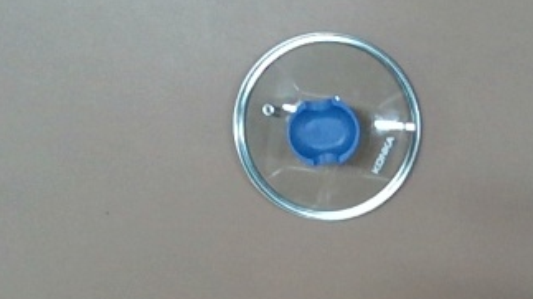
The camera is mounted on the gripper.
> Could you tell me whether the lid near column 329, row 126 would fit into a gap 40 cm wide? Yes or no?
Yes
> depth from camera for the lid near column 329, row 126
Around 21.5 in
